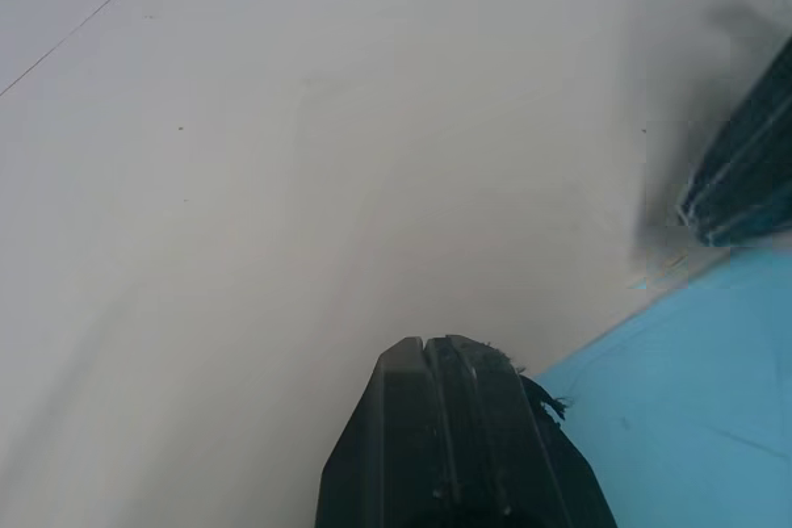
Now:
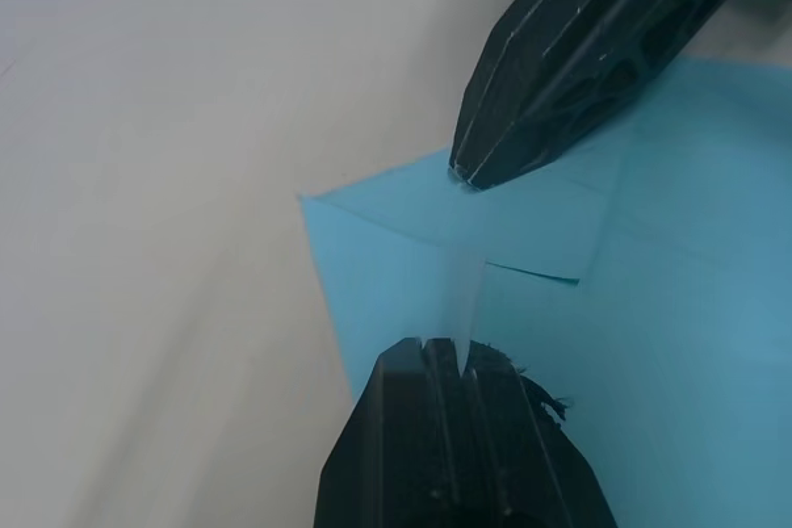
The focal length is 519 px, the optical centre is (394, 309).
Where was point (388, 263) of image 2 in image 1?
hidden
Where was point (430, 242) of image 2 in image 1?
hidden
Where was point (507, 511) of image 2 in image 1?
on the gripper
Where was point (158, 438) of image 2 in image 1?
out of view
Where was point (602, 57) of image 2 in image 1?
moved
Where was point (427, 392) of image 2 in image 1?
on the gripper
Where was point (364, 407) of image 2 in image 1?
on the gripper
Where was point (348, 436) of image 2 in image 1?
on the gripper
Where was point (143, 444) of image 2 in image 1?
out of view
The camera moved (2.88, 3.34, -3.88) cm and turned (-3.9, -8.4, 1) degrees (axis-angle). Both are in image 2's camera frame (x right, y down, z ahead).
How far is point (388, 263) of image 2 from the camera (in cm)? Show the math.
Same point in image 1: hidden, so can't triangulate
Depth by eye ~ 10.9 cm
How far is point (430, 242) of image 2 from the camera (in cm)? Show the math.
Same point in image 1: hidden, so can't triangulate
Depth by eye ~ 10.8 cm
